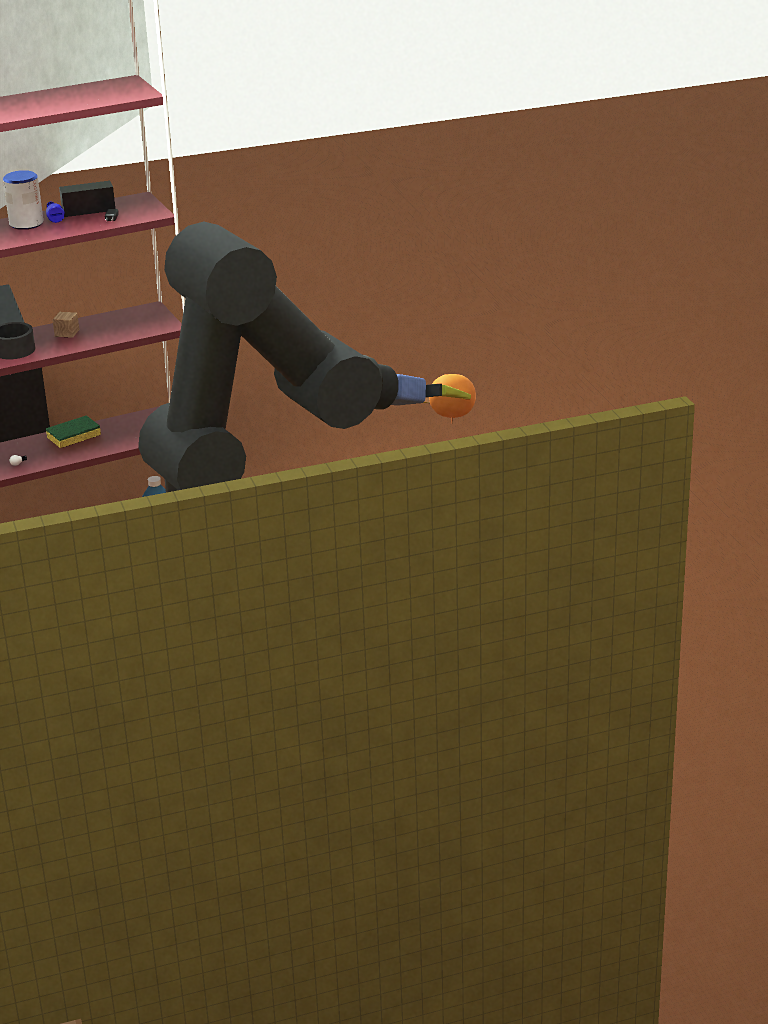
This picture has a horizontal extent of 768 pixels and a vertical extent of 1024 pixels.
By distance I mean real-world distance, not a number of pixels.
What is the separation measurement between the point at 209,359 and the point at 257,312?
0.091m

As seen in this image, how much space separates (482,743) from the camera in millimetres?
1964

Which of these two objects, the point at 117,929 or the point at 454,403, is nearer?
the point at 117,929

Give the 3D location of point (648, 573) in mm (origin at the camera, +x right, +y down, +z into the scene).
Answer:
(278, 65, 1927)

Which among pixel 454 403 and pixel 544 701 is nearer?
pixel 544 701

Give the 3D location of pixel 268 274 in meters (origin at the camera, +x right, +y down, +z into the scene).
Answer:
(-0.153, -0.315, 2.430)

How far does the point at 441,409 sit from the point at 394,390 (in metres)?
0.142

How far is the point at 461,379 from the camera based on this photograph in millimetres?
2759

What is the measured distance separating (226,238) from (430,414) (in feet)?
8.333

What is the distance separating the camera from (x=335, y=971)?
2053 millimetres

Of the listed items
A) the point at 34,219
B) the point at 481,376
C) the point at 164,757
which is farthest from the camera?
the point at 481,376

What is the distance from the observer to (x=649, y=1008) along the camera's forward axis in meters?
2.253

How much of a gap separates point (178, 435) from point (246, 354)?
9.292ft

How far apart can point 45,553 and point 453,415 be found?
1.173 meters

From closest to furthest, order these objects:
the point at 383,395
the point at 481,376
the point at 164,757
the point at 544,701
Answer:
the point at 164,757
the point at 544,701
the point at 383,395
the point at 481,376

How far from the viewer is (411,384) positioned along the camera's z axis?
2.666m

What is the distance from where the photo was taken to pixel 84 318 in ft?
13.769

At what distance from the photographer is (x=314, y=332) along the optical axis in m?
2.518

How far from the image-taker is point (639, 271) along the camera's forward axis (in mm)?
5745

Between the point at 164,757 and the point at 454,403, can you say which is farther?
the point at 454,403

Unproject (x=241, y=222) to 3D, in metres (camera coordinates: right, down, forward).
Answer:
(-0.484, -0.983, 6.224)

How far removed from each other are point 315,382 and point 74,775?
2.804 ft

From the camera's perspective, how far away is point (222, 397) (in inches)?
98.16
